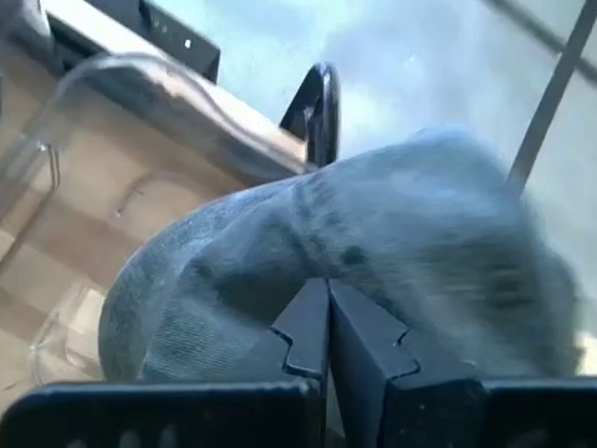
Estimate, in the real 3D scene, the distance from the surface at column 469, row 28 to the surface at column 285, row 51. [metres] Round it. Number only.
0.62
How far away from the viewer does the surface at column 527, row 111 sit? [metres] Round it. Number only.
1.28
please estimate depth for the surface at column 285, row 51
[metres] Round it. Number only.
1.10
Camera distance of the surface at column 381, row 315? [metres] Round it. Number only.
0.08
What's the camera's distance to the surface at column 469, row 28? [metres] Round it. Number only.
1.28
The surface at column 381, row 315 is how far from the surface at column 527, row 111? [metres] Round it. Number only.
1.44
